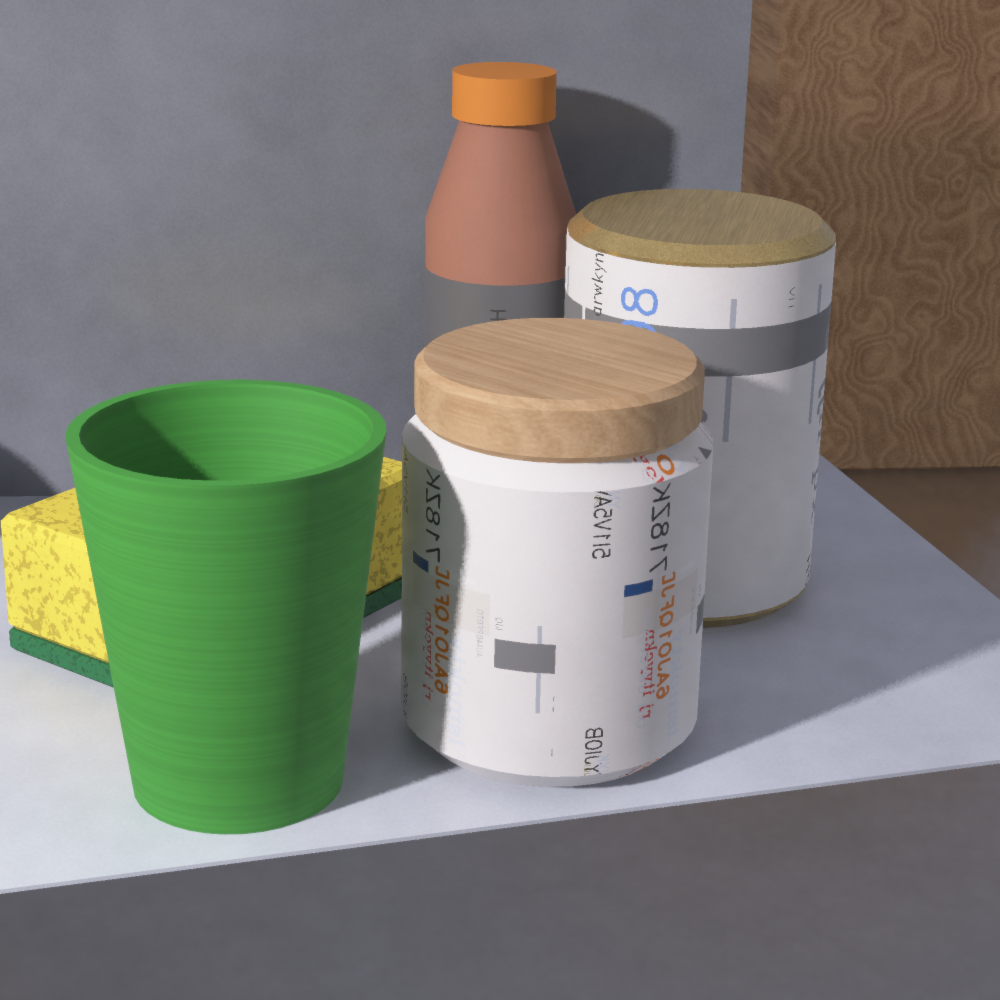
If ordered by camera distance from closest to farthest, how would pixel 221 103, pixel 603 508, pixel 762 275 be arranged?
pixel 603 508, pixel 762 275, pixel 221 103

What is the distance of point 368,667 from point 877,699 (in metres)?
0.135

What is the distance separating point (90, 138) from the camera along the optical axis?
62.1cm

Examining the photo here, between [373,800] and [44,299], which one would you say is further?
[44,299]

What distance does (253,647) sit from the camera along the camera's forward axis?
44.5 cm

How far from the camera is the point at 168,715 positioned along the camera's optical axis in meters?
0.455

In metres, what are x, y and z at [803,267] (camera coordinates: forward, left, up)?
(0.544, -0.080, 0.062)

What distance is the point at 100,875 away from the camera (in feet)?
1.478

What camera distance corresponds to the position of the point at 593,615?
469mm

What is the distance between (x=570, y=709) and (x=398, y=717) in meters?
0.063

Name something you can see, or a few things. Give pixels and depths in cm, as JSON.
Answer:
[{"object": "jar", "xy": [554, 548], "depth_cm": 46.2}]

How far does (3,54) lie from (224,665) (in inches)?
9.87

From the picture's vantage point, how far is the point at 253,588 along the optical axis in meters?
0.438

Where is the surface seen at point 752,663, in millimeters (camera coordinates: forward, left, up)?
(556, -68, -44)

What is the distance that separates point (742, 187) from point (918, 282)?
29.8 centimetres

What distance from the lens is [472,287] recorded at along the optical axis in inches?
23.31

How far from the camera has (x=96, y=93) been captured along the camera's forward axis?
0.617m

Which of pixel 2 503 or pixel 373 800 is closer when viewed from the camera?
pixel 373 800
